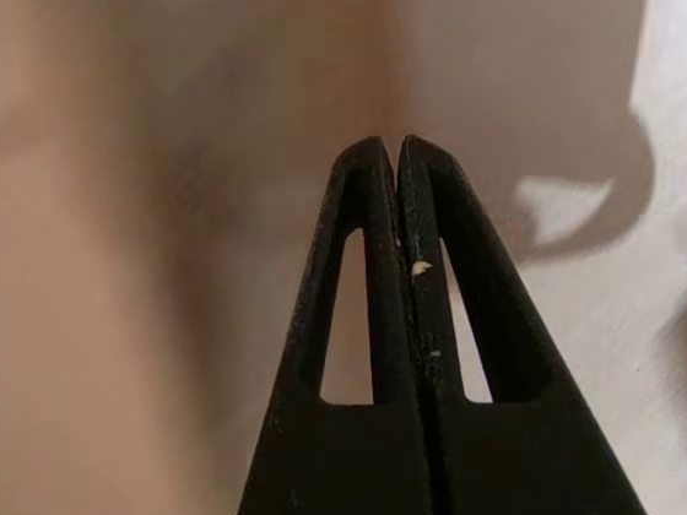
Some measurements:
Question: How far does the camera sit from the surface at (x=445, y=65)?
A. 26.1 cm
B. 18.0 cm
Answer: B.

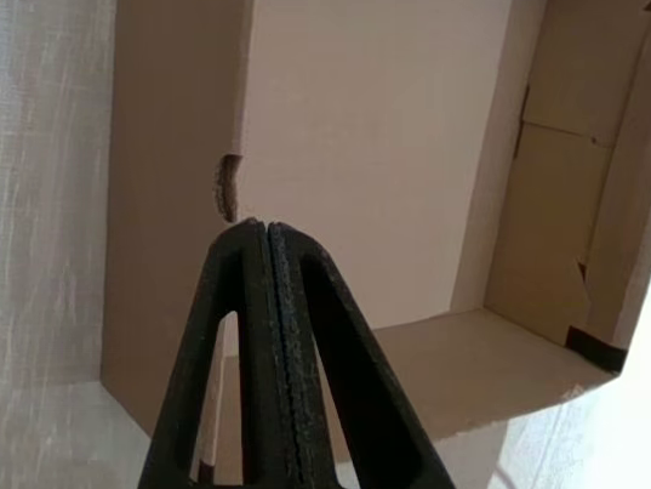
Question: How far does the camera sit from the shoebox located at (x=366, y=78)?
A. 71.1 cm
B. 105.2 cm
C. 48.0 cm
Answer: C.

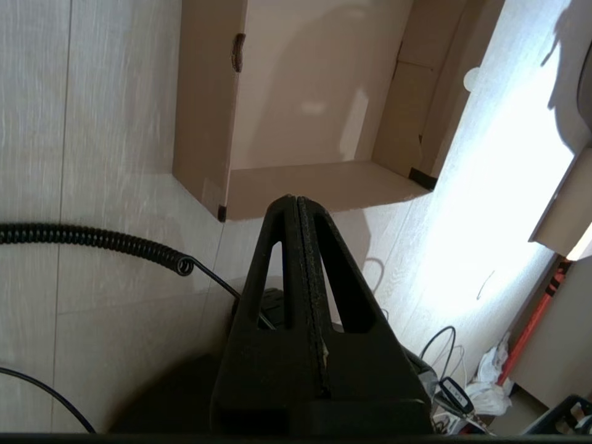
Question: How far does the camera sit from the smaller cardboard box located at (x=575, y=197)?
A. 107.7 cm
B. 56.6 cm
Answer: A.

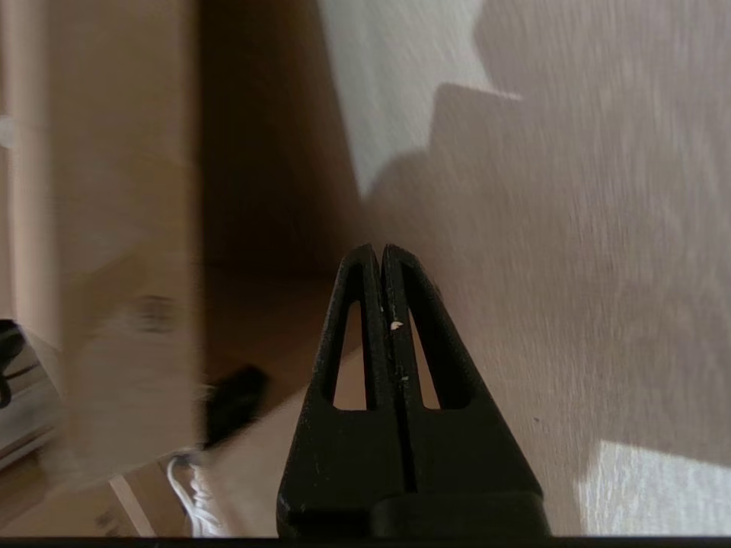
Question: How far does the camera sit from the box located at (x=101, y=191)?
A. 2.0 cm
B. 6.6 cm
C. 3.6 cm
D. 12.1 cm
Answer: D.

